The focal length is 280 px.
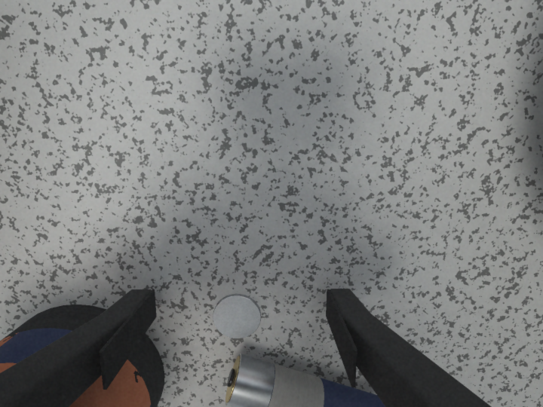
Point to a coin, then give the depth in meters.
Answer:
(237, 316), 0.115 meters

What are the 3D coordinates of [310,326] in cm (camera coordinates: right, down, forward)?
(1.6, 5.2, 11.9)

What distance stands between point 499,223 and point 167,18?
0.469 feet

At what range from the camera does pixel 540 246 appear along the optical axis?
0.11 metres

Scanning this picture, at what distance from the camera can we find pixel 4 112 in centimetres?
9.8

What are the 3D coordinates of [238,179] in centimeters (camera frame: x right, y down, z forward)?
(-1.2, -0.9, 10.5)

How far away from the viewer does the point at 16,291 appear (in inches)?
4.46

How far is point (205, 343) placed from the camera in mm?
120

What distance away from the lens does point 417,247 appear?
11.2cm

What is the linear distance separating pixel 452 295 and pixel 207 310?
0.336 ft

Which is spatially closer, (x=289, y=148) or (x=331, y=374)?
(x=289, y=148)

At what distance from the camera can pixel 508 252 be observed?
113mm

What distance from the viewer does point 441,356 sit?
123mm

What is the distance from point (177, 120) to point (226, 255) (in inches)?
2.10

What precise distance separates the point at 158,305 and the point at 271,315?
47mm

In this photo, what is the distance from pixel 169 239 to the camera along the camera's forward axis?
11.0 centimetres

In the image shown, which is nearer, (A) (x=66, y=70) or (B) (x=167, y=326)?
(A) (x=66, y=70)

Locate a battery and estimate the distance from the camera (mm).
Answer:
(288, 388), 109 mm
